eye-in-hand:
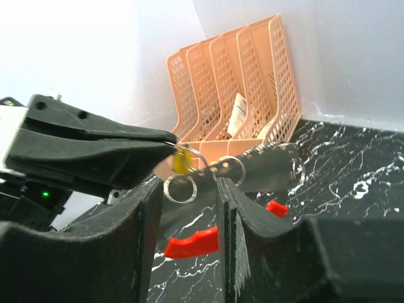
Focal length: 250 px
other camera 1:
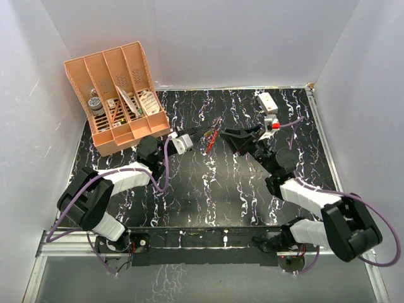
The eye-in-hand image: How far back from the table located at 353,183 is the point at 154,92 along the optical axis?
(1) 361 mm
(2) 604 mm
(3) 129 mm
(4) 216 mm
1
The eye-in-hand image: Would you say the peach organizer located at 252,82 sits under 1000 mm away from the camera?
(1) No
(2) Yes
2
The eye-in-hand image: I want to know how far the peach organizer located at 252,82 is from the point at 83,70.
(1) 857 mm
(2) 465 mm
2
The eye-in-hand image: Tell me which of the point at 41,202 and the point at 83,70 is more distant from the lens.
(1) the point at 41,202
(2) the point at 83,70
2
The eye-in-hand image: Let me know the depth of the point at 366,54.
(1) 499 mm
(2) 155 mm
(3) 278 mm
1
